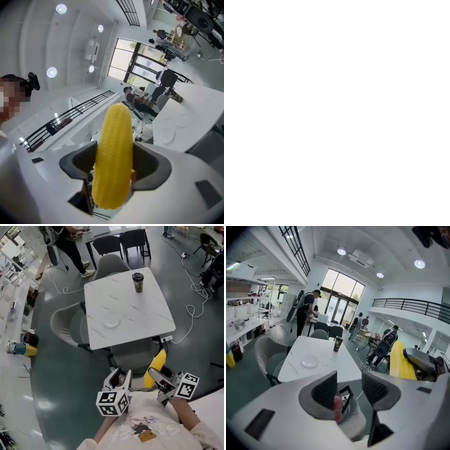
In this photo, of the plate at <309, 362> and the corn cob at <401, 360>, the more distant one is the plate.
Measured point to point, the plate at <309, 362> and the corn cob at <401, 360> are 0.6 metres apart.
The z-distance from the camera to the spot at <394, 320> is 3.8 metres.
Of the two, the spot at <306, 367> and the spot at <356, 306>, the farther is the spot at <356, 306>.
